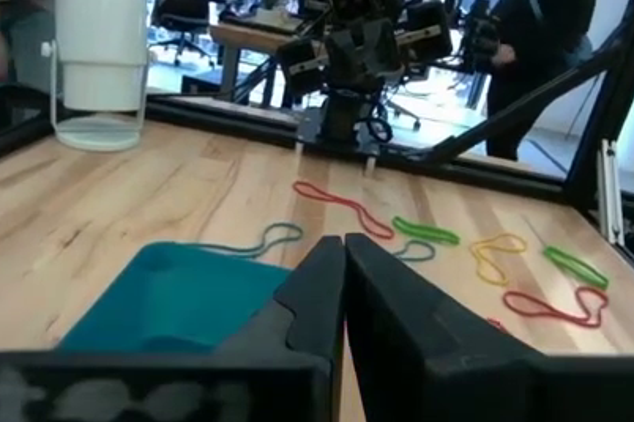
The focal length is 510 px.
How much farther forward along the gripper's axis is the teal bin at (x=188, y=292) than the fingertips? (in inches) 8
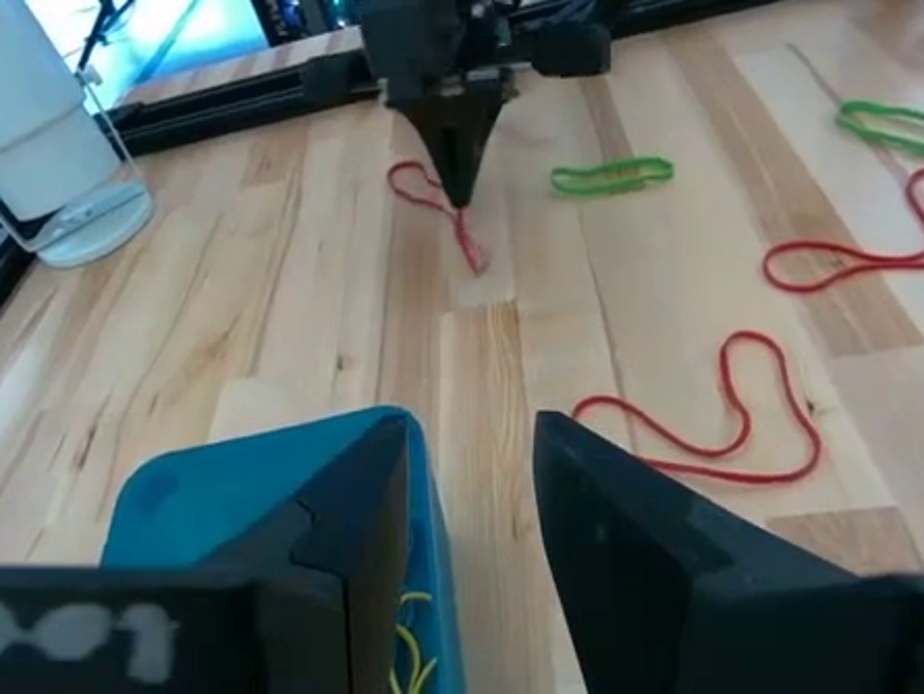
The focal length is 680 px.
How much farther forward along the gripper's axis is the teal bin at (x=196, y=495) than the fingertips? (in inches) 6
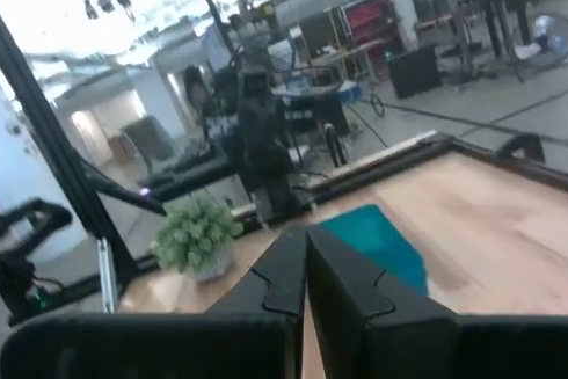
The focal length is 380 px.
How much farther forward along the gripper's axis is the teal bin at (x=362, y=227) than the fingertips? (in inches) 14
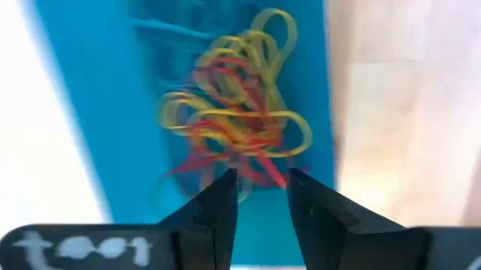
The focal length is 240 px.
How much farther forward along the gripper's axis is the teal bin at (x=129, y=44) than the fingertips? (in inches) 3
